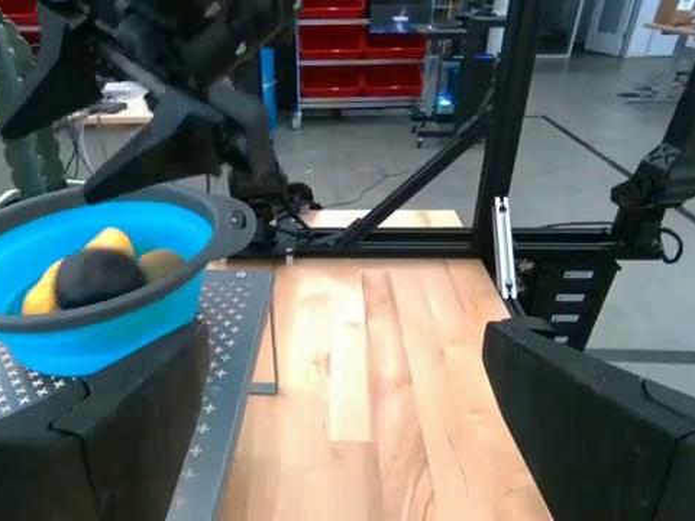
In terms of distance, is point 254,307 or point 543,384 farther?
point 254,307

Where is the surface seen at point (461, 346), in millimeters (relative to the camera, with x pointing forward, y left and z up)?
(590, -138, -106)

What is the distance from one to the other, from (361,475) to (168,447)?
38.5 centimetres

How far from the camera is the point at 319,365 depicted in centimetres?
55.0

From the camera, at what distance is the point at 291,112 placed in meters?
4.478

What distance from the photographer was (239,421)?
0.290 m

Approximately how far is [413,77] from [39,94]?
4691 mm

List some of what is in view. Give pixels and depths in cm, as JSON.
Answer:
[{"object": "dark round fruit", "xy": [102, 278], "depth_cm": 28.5}]

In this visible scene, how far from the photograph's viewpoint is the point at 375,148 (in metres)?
3.917

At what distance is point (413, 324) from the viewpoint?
62.4 cm

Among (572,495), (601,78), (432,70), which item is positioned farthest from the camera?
(601,78)

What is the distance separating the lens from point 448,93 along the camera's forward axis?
4272mm

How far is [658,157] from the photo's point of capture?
71.1cm

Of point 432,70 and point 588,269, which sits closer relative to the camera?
point 588,269

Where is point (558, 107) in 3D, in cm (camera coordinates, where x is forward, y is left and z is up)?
(511.3, -219.7, 160.5)

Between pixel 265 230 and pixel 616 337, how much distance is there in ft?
5.911

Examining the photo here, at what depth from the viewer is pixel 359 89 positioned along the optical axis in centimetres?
452.5

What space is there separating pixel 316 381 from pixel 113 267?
0.960 feet
